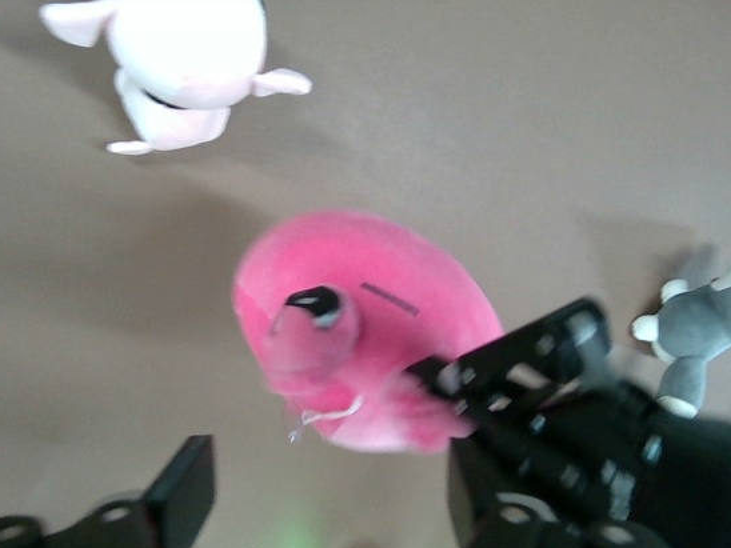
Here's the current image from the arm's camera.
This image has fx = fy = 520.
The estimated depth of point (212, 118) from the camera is 449 mm.
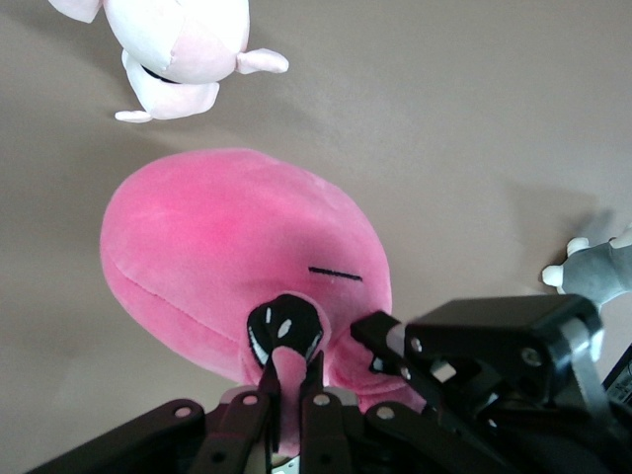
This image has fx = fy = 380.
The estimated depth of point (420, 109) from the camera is 521 mm.
